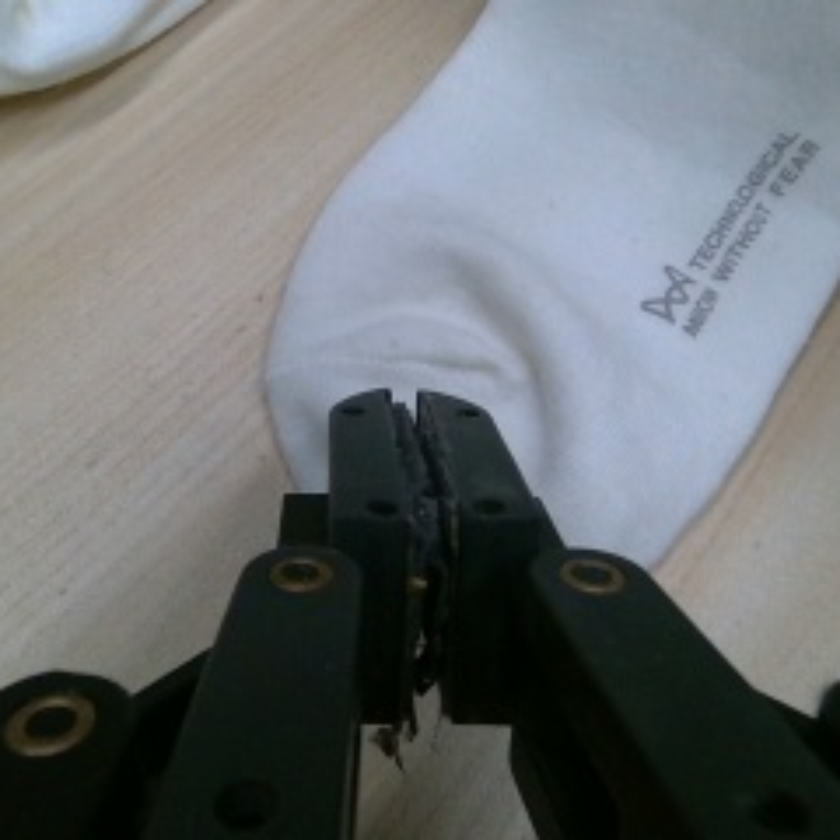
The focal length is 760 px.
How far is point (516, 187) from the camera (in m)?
0.139
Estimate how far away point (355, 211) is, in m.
0.135
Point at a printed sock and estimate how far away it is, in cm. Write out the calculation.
Position in the image: (628, 229)
Opposite edges: (444, 71), (810, 335)
Apparent size = sqrt((810 - 444)^2 + (335 - 71)^2) = 451 px
Real size ≈ 8.4 cm
Distance from the camera = focal length * real size / apparent size = 760 * 8.4 / 451 = 14.2 cm
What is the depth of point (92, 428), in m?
0.118
